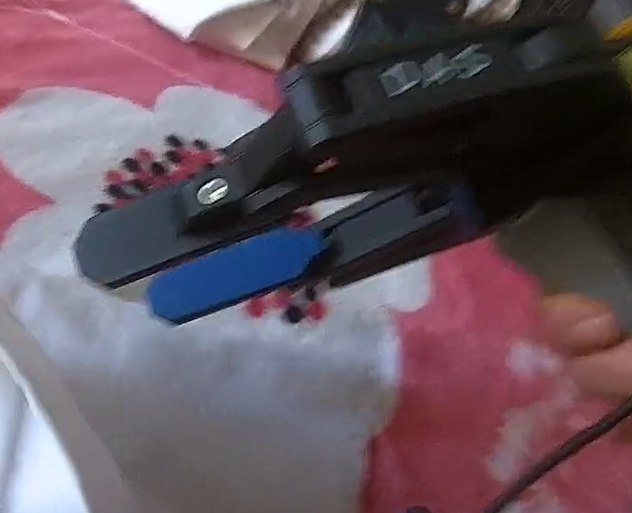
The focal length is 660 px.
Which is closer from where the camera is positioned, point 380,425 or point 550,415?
point 380,425

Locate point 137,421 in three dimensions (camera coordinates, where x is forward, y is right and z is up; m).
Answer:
(0.209, -0.060, -0.054)

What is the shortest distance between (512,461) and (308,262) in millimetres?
201

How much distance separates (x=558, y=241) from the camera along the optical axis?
7.32 inches

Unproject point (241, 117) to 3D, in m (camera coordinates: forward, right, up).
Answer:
(0.402, -0.045, 0.087)

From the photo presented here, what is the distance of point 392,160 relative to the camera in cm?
14.6

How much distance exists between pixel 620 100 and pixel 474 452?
21.4 cm

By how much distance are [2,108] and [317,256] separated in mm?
194

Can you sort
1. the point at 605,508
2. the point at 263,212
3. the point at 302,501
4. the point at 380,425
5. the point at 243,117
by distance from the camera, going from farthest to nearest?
the point at 243,117 > the point at 605,508 > the point at 380,425 > the point at 302,501 > the point at 263,212

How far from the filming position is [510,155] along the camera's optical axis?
6.40 inches

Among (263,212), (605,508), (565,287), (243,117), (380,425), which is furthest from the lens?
(243,117)

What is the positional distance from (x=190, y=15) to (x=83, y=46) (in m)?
0.09

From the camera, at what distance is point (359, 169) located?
14.5 centimetres

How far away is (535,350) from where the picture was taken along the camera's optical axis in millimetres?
396

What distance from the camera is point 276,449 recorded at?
24.0cm

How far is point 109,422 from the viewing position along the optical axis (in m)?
0.20

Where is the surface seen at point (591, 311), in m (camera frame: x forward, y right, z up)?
(0.180, 0.081, -0.014)

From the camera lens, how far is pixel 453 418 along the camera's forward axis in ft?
1.04

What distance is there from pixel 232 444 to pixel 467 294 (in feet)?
0.68

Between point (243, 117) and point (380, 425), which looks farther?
point (243, 117)

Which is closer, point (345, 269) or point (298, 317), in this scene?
point (345, 269)

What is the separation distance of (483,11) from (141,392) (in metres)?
0.39

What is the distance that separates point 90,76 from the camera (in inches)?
13.71
